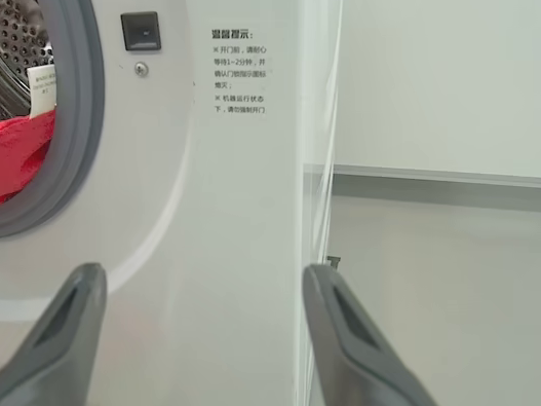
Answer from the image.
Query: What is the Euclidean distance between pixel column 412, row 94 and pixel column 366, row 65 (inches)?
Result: About 3.4 in.
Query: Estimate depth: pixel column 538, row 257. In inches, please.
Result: About 34.4 in.
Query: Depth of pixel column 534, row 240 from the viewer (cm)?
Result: About 91.4 cm.
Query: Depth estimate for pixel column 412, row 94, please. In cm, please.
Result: About 88.4 cm.
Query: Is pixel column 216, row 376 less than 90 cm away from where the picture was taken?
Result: Yes.
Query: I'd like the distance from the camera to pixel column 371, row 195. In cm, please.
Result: About 105.8 cm.
